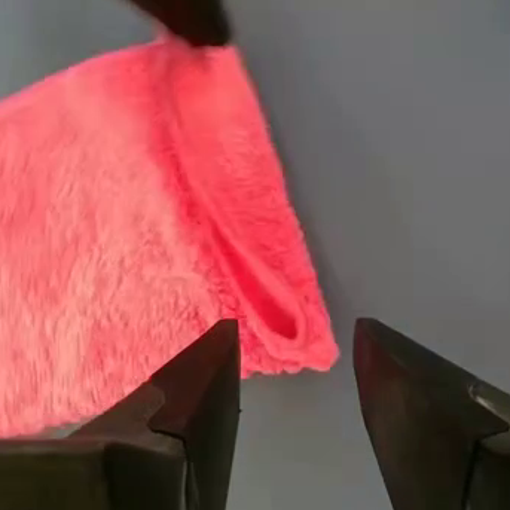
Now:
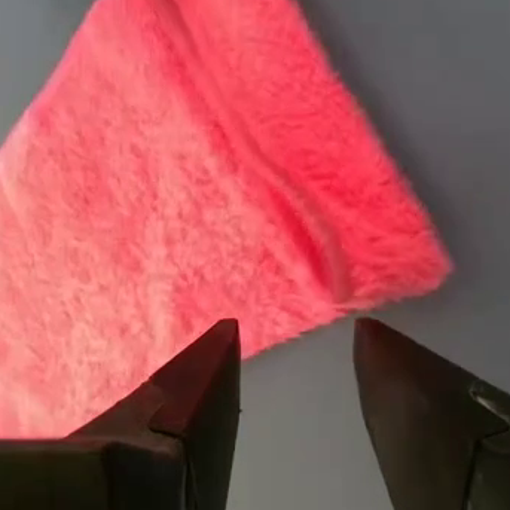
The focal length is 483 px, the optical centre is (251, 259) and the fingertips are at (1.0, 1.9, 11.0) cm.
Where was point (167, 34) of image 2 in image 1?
[162, 119]
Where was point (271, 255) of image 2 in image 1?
[201, 316]
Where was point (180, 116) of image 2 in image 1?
[150, 184]
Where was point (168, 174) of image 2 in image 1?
[117, 226]
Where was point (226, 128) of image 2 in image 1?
[206, 208]
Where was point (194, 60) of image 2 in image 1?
[184, 147]
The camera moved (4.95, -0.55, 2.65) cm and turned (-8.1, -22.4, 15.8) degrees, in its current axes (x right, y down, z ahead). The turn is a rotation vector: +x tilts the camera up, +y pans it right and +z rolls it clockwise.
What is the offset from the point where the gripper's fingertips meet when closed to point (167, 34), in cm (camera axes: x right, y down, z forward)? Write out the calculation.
In image 1: (162, 119)
Lens distortion: small
Corrected for the turn = (162, 119) rotated by (8.1, 22.4, -15.8) degrees = (305, 48)
Parallax in x = 305 - 167 = 138 px
Pixels from centre = 305 - 251 = 54 px
Depth = (focal length * move right - pixels from centre * move ahead) / parallax = (483 * 4.95 - 54 * 2.65) / 138 = (2390.85 - 143.1) / 138 = 2247.75 / 138 = 16.3 cm
Right of the camera = (x - centre x) * depth / focal length = (167 - 251) * 16.3 / 483 = -2.8 cm
Down from the camera = (y - centre y) * depth / focal length = (34 - 259) * 16.3 / 483 = -7.6 cm
From the fingertips = (right, down, depth) - fingertips = (-2.8, -7.6, 16.3) - (1.0, 1.9, 11.0) = (-3.8, -9.5, 5.3) cm
Between the fingers? no
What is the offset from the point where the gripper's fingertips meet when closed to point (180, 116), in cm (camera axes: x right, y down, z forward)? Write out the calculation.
In image 1: (150, 184)
Lens distortion: small
Corrected for the turn = (150, 184) rotated by (8.1, 22.4, -15.8) degrees = (312, 118)
Parallax in x = 312 - 180 = 132 px
Pixels from centre = 312 - 251 = 61 px
Depth = (focal length * move right - pixels from centre * move ahead) / parallax = (483 * 4.95 - 61 * 2.65) / 132 = (2390.85 - 161.65) / 132 = 2229.2 / 132 = 16.9 cm
Right of the camera = (x - centre x) * depth / focal length = (180 - 251) * 16.9 / 483 = -2.5 cm
Down from the camera = (y - centre y) * depth / focal length = (116 - 259) * 16.9 / 483 = -5.0 cm
From the fingertips = (right, down, depth) - fingertips = (-2.5, -5.0, 16.9) - (1.0, 1.9, 11.0) = (-3.5, -6.9, 5.9) cm
Between the fingers? no
